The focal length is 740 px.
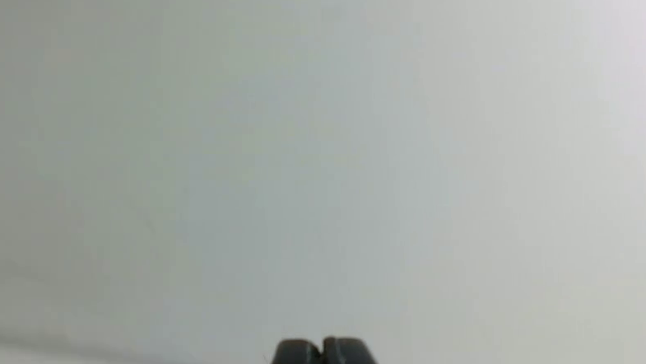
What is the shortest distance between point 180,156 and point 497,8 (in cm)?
26.3

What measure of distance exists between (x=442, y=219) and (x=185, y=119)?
0.212m

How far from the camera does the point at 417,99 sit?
22.30 inches

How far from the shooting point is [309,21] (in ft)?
1.842

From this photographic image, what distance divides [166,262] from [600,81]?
0.359 meters

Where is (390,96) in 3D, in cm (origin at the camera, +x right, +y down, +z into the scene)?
(5.1, -6.4, 56.6)

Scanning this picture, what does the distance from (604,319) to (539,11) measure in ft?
0.804

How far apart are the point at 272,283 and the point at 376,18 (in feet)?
0.718

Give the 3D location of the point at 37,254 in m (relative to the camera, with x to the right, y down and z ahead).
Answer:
(-0.225, 0.057, 0.581)

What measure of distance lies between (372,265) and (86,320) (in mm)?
232

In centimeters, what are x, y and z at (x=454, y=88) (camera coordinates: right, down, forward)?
(9.9, -7.0, 56.7)

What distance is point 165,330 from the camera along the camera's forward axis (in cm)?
59.1

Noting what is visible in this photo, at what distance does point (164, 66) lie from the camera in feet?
1.848

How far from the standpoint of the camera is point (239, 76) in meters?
0.563

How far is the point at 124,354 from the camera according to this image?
592mm

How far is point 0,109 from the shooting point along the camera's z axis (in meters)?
0.570

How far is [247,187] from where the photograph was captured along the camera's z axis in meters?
0.575

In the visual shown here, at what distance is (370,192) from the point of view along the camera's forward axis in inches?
22.68
